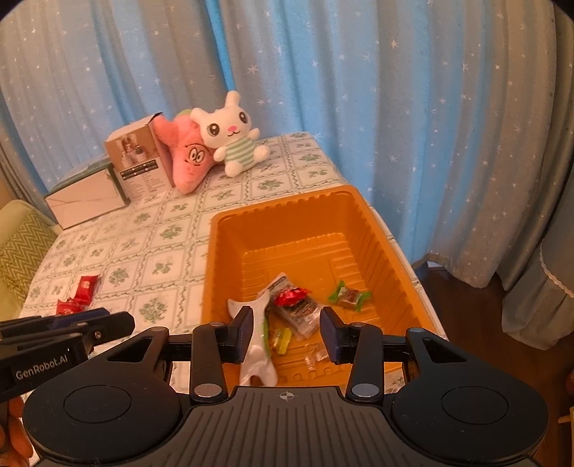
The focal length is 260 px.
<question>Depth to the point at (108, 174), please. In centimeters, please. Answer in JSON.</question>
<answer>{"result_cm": 54.8}</answer>
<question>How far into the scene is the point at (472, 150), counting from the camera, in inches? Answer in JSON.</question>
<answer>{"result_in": 29.1}</answer>
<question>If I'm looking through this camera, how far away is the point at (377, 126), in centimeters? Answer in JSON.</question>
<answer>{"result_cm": 75.2}</answer>
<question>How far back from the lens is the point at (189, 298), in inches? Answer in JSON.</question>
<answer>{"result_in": 14.4}</answer>
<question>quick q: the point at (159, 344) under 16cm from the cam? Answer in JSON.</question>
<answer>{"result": true}</answer>
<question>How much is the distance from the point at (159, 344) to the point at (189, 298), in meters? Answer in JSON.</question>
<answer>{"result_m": 0.309}</answer>
